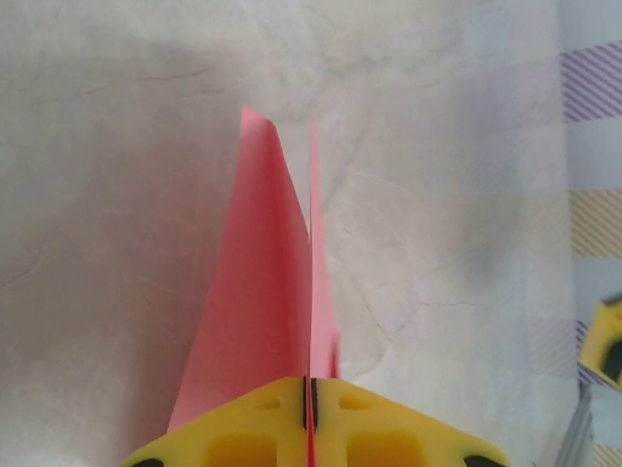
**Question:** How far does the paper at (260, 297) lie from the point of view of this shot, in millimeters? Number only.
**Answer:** 150

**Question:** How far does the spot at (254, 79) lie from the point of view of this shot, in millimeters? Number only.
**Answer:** 153

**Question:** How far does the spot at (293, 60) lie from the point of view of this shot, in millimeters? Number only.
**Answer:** 168

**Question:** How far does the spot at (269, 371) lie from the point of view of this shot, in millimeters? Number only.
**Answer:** 149

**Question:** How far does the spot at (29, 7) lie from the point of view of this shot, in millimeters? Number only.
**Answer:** 100

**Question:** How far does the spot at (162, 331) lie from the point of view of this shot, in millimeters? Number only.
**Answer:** 125

